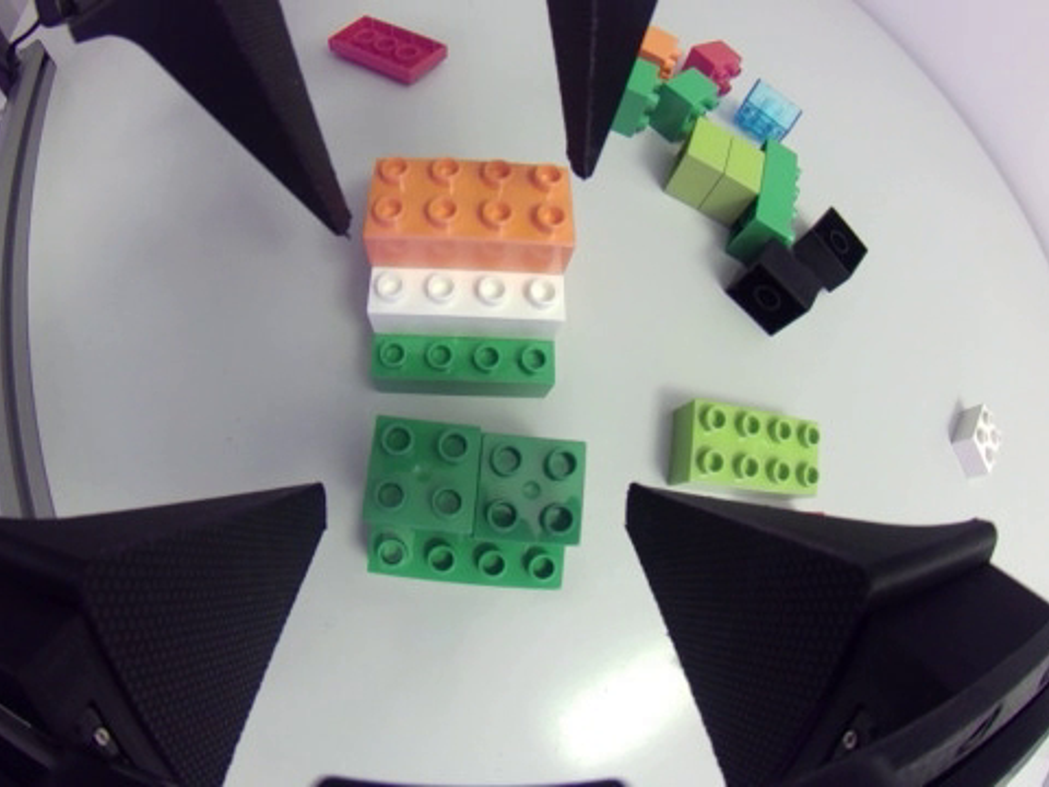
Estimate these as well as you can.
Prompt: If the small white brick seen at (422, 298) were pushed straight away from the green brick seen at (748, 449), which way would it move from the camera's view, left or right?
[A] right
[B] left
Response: [B]

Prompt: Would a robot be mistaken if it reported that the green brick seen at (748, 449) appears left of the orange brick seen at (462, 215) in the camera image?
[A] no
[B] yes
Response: [B]

